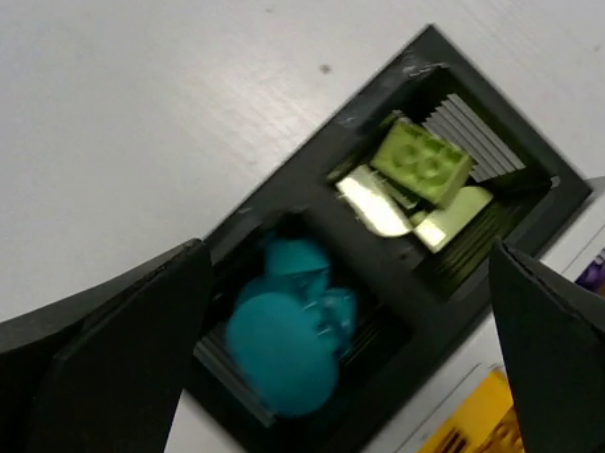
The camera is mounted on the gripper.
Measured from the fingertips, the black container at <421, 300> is 84 mm away.
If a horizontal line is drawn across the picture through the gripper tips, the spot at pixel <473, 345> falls below it.
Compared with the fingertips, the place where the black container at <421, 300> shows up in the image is lower.
